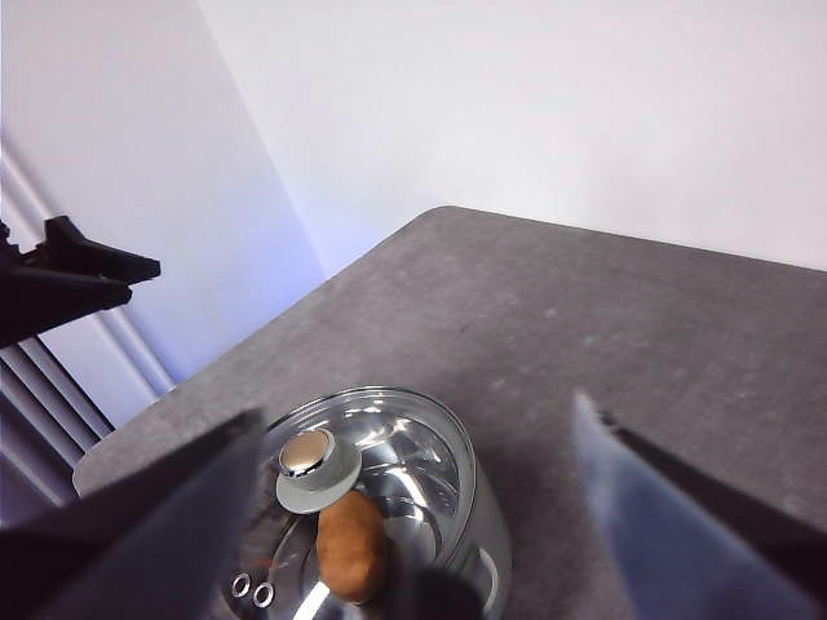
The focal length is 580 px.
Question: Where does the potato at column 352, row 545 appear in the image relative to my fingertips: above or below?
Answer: below

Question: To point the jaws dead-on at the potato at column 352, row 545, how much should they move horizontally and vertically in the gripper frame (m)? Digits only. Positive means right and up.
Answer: [-0.06, -0.27]

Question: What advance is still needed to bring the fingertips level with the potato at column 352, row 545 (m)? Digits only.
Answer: 0.25

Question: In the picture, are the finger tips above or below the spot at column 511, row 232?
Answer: below

